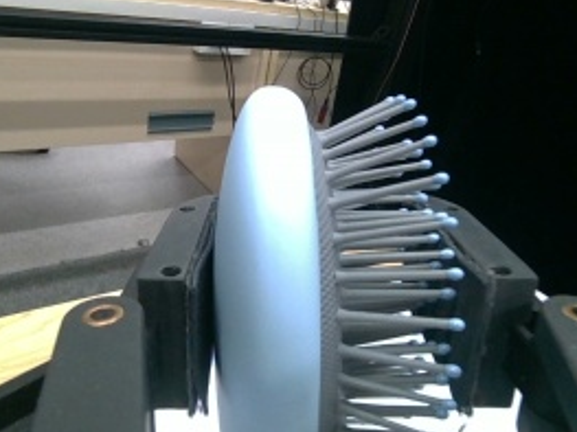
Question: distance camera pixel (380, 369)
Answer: 3.4 inches

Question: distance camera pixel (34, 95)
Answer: 44.9 inches

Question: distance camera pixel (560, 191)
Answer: 45.9 inches

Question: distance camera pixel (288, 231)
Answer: 3.1 inches

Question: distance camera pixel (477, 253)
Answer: 3.5 inches

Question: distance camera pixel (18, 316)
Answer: 13.7 inches

